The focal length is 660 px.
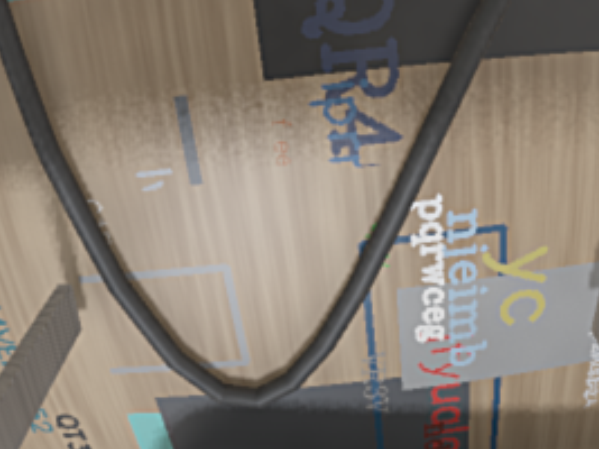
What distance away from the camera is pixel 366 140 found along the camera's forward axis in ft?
0.399

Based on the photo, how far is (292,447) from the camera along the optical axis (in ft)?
0.521

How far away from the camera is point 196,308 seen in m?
0.139

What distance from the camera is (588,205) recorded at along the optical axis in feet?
0.419

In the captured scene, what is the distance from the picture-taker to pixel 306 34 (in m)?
0.113

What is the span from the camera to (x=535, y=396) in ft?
0.498
